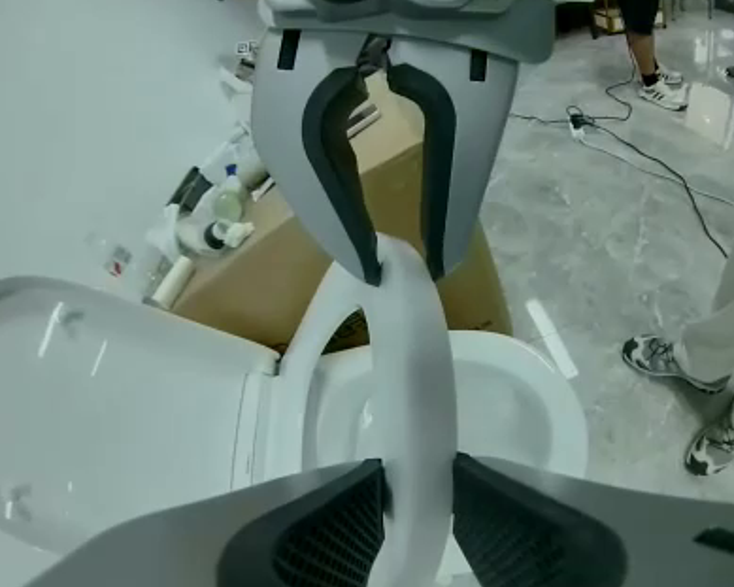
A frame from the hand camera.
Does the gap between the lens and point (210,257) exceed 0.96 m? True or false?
False
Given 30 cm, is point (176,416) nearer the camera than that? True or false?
False
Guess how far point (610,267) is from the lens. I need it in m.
Around 0.68 m
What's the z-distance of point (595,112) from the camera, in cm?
Around 103 cm
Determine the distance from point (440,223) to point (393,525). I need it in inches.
Around 5 in
